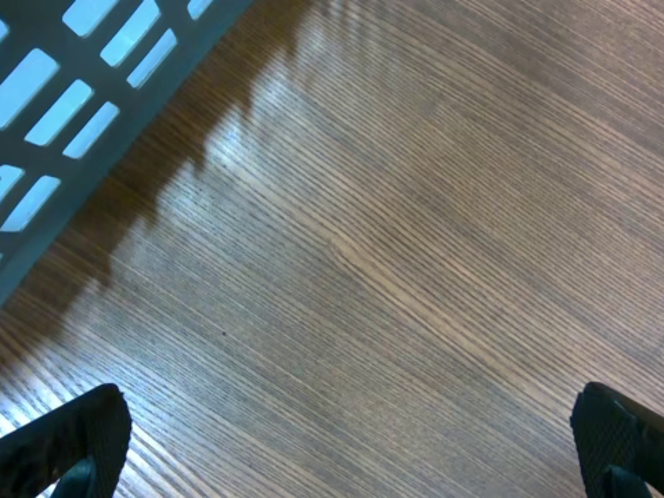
Does pointing the jaws straight at the basket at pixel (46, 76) require an upward or a downward shift in the gripper camera image? Tell me briefly.
Answer:
In the picture, up.
how far left-right is the basket relative to the hand
Tell me briefly.
Answer:
Should be 9.3 cm left.
How far forward along the approach axis does the basket sit relative to the gripper's fingertips? Tell me briefly.
Answer:
Approximately 7.3 cm.
